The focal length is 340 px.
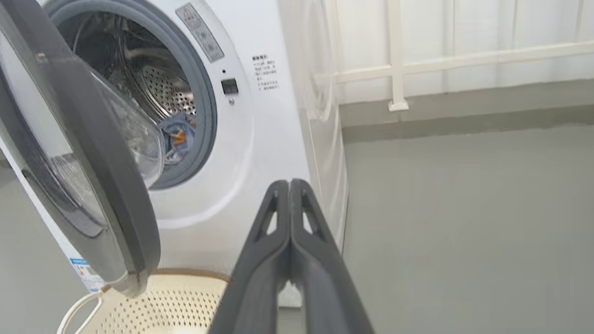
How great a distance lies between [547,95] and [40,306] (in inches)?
63.82

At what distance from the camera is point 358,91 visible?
1.26 m

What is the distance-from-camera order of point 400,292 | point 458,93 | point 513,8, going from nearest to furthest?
point 400,292, point 513,8, point 458,93

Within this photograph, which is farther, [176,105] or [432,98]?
[432,98]

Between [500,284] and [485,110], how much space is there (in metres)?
0.69

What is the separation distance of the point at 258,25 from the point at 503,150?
94.1 cm

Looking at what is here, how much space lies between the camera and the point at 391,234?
81.4cm

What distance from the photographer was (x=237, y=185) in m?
0.53

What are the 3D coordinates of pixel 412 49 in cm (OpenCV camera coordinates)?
(40.2, -41.4, 116.6)

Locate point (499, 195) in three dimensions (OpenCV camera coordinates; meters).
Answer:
(0.499, 0.069, 0.866)

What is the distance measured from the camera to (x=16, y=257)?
3.193 ft

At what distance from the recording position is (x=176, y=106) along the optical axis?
80.2cm

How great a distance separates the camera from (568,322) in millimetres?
558

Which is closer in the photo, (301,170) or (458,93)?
(301,170)

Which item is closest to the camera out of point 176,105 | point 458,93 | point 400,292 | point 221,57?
point 221,57

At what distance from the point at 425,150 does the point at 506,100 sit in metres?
0.35

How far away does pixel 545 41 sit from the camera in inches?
43.13

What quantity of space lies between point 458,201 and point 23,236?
1336 millimetres

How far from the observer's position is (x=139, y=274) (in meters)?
0.34

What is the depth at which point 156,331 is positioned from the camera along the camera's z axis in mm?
670

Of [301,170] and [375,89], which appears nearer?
[301,170]

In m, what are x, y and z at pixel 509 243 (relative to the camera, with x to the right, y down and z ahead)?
(0.433, 0.155, 0.724)

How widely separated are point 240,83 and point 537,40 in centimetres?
112.5
